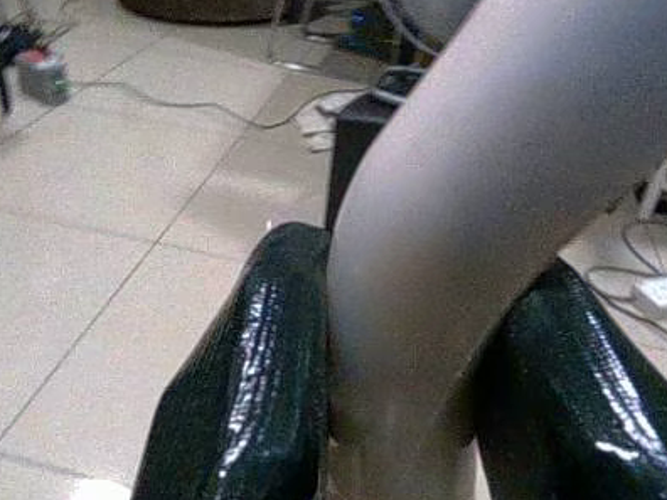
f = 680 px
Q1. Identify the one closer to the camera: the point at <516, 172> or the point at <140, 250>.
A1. the point at <516, 172>

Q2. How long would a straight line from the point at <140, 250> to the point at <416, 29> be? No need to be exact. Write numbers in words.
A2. six hundred twenty-seven millimetres

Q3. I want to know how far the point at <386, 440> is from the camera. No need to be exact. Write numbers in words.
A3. eighty millimetres

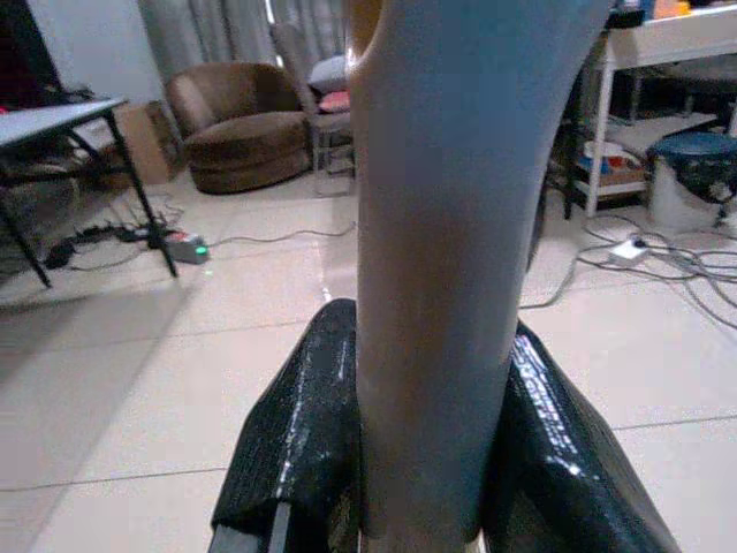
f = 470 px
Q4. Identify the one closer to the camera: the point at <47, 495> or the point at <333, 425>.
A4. the point at <333, 425>

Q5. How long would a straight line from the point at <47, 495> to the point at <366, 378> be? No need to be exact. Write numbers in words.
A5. one thousand one hundred seventy-four millimetres

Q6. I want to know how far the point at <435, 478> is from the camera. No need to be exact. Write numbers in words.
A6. sixty-two millimetres

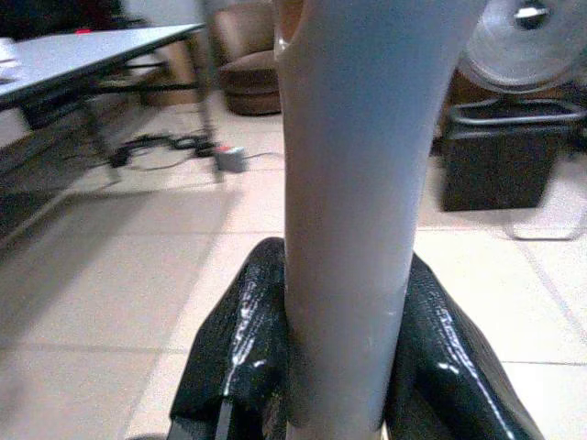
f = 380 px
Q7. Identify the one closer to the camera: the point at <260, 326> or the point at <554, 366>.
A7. the point at <260, 326>

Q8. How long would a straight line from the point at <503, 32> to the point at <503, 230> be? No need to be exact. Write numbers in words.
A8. five hundred eighty-six millimetres

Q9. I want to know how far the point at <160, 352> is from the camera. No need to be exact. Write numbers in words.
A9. eight hundred ninety-three millimetres

